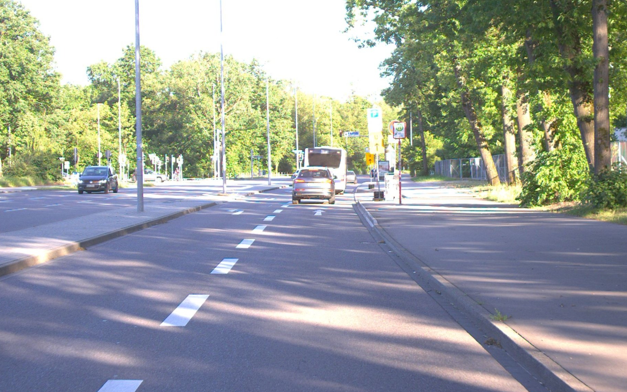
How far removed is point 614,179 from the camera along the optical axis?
95.6 ft

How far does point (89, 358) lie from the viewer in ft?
31.0

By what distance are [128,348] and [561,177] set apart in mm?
27621

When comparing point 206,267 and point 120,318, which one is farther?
point 206,267

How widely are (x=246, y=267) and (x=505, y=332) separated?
26.0ft

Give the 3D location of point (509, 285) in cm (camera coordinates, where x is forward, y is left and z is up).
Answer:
(1414, -234, -106)

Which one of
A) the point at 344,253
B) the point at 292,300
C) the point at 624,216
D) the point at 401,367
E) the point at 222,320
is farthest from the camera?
the point at 624,216

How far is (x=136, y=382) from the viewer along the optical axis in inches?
331

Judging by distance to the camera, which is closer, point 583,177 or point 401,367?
point 401,367

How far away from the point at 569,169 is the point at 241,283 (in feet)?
72.6

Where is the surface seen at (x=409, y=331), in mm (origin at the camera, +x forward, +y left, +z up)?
(11186, -909, -1267)

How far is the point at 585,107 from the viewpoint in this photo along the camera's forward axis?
120 ft

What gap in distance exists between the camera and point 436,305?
1327 centimetres

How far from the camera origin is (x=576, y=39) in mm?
31439

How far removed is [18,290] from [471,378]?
7.43m

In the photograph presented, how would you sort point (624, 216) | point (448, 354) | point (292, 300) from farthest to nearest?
1. point (624, 216)
2. point (292, 300)
3. point (448, 354)

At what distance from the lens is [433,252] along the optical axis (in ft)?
65.2

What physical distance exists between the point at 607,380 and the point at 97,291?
7.93 meters

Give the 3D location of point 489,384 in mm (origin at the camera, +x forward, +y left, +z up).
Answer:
(8505, -1267, -1345)

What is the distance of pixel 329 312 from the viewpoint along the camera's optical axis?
12.6 metres

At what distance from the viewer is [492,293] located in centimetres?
1344

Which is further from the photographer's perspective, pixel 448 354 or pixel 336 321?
pixel 336 321

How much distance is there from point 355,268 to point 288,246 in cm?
505
